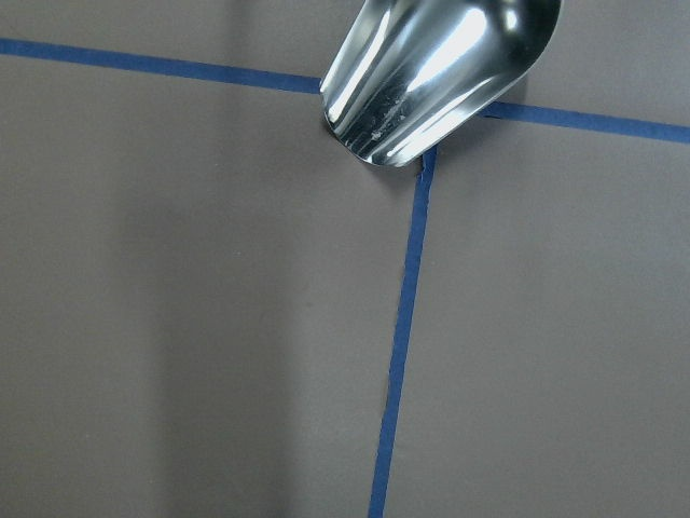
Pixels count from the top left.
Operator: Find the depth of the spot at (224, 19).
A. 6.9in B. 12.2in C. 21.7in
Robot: B. 12.2in
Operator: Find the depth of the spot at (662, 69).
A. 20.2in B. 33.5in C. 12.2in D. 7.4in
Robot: C. 12.2in
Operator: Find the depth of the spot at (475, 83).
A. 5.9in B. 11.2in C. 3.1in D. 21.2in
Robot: B. 11.2in
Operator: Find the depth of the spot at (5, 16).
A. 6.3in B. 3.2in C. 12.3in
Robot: C. 12.3in
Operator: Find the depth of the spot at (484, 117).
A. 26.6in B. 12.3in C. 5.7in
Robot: B. 12.3in
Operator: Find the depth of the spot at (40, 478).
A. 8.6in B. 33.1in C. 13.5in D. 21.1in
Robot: C. 13.5in
